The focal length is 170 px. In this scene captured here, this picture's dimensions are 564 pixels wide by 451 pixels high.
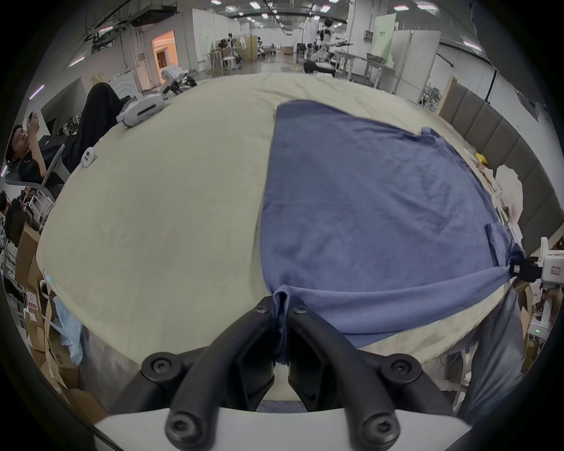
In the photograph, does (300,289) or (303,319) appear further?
(300,289)

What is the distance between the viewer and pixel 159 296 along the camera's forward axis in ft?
0.427

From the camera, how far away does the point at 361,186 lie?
210mm

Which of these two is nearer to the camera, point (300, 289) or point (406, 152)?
point (300, 289)

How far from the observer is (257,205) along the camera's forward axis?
18.7 cm

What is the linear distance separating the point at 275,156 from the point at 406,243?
21.7cm

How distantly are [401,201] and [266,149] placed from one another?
0.718 ft

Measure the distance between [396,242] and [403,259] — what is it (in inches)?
0.86

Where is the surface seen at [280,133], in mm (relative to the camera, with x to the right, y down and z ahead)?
(-4, -166, 268)

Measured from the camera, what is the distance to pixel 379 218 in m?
0.185

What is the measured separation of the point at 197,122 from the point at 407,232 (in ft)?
1.492

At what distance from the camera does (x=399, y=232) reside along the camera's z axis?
176mm

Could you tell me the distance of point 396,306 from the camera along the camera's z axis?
123 millimetres

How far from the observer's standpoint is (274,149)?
0.791 ft

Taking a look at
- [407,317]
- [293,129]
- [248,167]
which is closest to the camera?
[407,317]

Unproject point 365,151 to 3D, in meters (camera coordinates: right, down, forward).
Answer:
(0.149, -0.133, 0.256)

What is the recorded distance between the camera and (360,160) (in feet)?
0.789

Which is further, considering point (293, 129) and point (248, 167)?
point (293, 129)

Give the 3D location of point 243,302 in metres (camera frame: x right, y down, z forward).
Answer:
(-0.035, 0.068, 0.136)

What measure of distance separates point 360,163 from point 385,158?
0.230ft

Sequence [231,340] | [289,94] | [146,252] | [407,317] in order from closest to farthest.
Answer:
[231,340] → [407,317] → [146,252] → [289,94]

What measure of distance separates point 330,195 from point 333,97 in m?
0.469

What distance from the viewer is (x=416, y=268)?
15.2 centimetres
